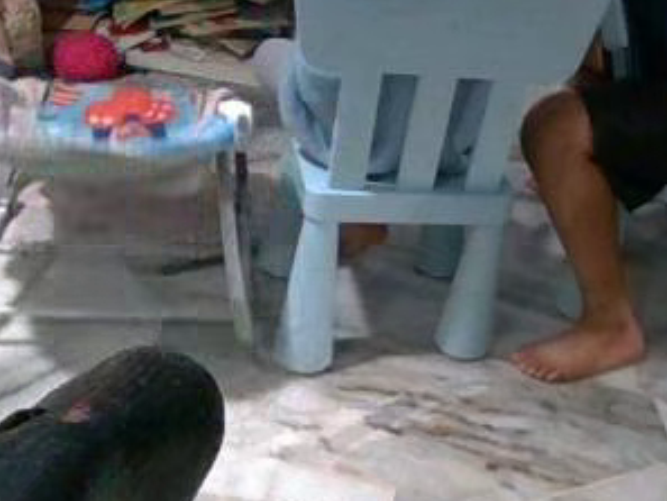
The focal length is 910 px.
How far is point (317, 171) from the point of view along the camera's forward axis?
1193 mm

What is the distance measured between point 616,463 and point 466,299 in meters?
0.306

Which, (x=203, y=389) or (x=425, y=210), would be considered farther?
(x=425, y=210)

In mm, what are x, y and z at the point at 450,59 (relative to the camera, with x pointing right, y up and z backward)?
(136, 217, -1066)

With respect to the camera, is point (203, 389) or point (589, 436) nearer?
point (203, 389)

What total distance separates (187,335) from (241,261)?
173 mm

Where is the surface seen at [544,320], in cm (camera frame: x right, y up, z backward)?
(33.7, -11.1, -143.2)

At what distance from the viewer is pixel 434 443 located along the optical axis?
1.176 meters

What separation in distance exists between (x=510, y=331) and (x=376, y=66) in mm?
522

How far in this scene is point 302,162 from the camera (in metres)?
1.212

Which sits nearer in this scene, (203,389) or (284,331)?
(203,389)

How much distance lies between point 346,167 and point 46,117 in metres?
0.538

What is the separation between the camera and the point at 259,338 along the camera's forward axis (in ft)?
4.377

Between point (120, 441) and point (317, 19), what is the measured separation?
97.4 centimetres

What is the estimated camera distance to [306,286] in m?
1.220

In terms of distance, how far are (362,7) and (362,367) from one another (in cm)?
51.1

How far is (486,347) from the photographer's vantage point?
1330 mm

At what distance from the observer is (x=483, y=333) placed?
1.312 metres

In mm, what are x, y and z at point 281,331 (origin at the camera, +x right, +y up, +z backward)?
(-69, -112, -1260)

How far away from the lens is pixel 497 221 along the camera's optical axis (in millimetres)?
1209

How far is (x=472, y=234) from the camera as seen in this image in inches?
48.47
